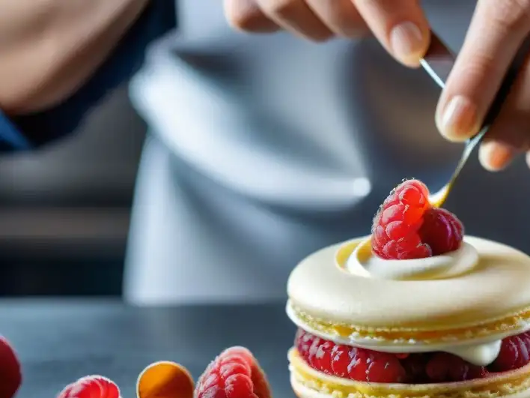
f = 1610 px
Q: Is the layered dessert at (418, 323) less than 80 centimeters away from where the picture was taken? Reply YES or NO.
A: YES
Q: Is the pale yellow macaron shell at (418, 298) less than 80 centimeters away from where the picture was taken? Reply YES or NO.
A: YES
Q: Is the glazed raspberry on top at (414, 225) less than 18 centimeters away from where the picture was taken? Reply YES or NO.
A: NO
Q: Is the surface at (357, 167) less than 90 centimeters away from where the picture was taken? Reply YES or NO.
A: YES
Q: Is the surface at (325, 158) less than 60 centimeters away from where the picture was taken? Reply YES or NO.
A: YES
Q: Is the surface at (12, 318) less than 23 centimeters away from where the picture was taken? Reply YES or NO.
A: NO
